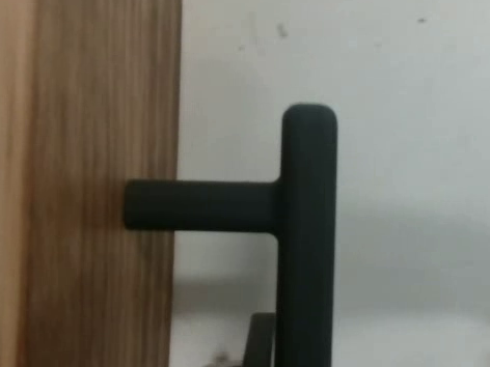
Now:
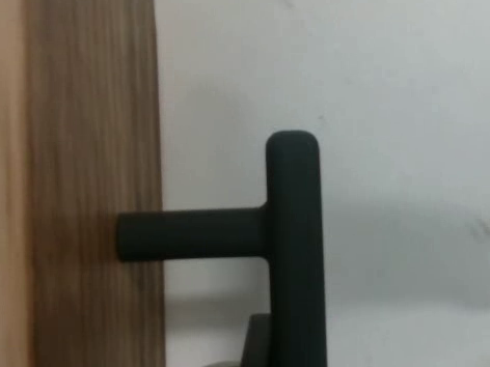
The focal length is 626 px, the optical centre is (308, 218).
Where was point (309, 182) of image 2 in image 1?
moved
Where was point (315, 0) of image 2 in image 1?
out of view
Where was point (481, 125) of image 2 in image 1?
out of view
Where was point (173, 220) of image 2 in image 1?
moved
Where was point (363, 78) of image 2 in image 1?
out of view
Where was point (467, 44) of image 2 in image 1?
out of view
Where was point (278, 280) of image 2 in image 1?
moved
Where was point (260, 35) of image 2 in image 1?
out of view
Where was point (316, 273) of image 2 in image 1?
moved
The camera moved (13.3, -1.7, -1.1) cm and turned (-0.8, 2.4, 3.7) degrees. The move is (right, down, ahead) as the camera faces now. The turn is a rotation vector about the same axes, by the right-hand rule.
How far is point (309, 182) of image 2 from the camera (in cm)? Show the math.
In image 1: it moved, so can't triangulate
Estimated depth ≈ 13.7 cm
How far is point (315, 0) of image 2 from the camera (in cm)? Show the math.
In image 1: out of view, so can't triangulate
Estimated depth ≈ 24.9 cm
